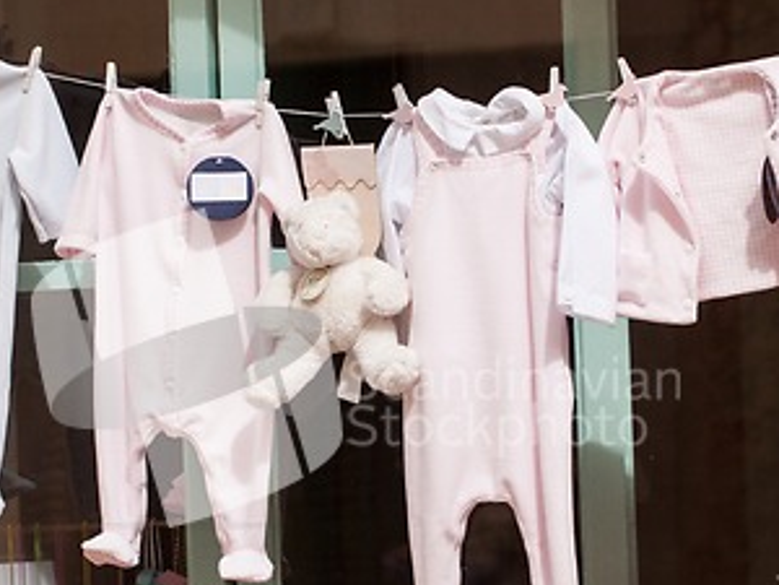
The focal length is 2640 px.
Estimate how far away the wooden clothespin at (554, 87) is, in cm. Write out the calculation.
Endpoints: (553, 66), (553, 111)
Real span: about 8.3 cm
Span in the image = 111 - 66 = 45 px
Depth = focal length * real span / span in the image = 2640 * 8.3 / 45 = 486.9 cm
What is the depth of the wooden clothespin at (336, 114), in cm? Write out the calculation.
Endpoints: (333, 90), (348, 144)
Real span: about 10.6 cm
Span in the image = sqrt((348 - 333)^2 + (144 - 90)^2) = 56 px
Depth = focal length * real span / span in the image = 2640 * 10.6 / 56 = 499.7 cm
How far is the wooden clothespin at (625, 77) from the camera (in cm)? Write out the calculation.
Endpoints: (622, 57), (612, 102)
Real span: about 8.5 cm
Span in the image = sqrt((622 - 612)^2 + (102 - 57)^2) = 46 px
Depth = focal length * real span / span in the image = 2640 * 8.5 / 46 = 487.8 cm
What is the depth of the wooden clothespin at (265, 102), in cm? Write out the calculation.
Endpoints: (264, 77), (260, 127)
Real span: about 9.5 cm
Span in the image = sqrt((264 - 260)^2 + (127 - 77)^2) = 50 px
Depth = focal length * real span / span in the image = 2640 * 9.5 / 50 = 501.6 cm
